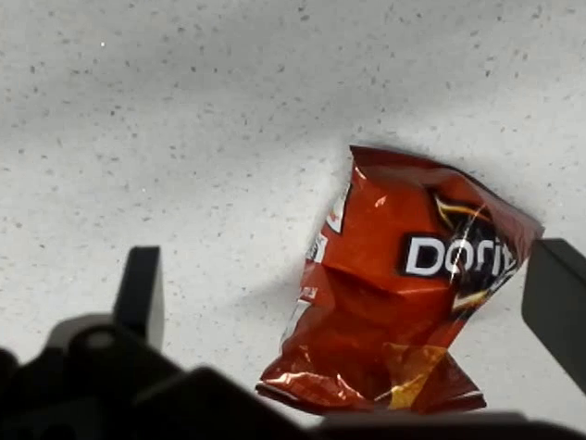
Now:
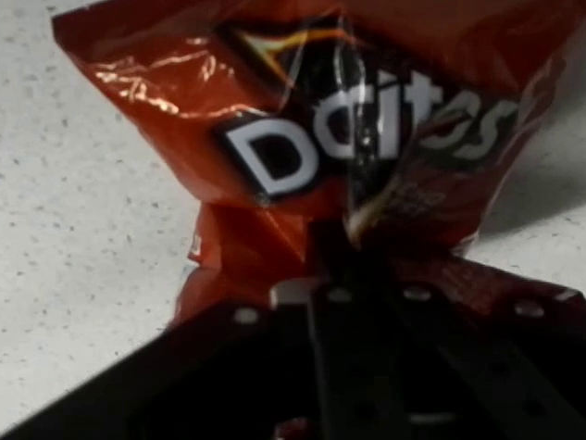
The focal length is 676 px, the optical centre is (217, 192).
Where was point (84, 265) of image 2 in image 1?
[176, 322]
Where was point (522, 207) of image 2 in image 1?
hidden
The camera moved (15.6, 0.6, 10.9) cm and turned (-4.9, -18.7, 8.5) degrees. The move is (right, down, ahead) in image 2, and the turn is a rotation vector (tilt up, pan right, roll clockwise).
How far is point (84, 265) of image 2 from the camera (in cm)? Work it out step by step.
Match in image 1: (176, 322)
Lens distortion: small
With the camera's turn undone = (176, 322) rotated by (4.9, 18.7, -8.5) degrees = (416, 254)
Shift in x = 416 - 84 = 332 px
Pixels from centre = 416 - 217 = 199 px
Depth = (focal length × move right - pixels from centre × move ahead) / shift = (676 × 15.6 - 199 × 10.9) / 332 = (10545.6 - 2169.1) / 332 = 8376.5 / 332 = 25.2 cm
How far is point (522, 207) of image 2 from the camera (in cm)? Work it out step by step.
Match in image 1: hidden, so can't triangulate
Depth ≈ 23.0 cm
